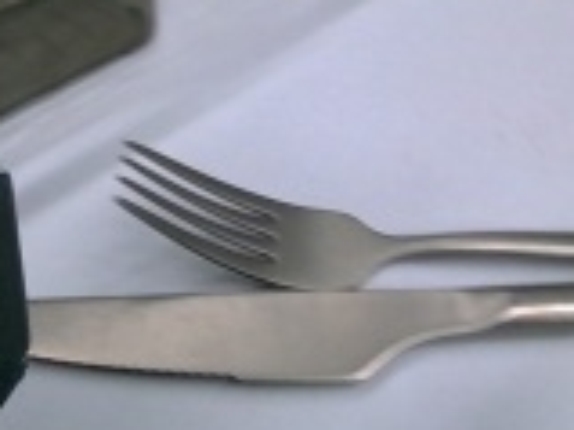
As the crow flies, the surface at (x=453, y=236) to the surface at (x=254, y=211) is 49 mm.
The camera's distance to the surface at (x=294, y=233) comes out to 188 mm.
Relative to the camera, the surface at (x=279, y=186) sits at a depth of 201 mm.
